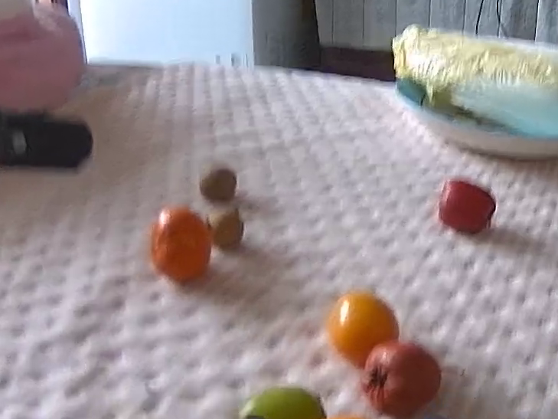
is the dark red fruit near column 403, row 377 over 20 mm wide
yep
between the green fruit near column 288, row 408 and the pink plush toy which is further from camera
The pink plush toy lies farther out.
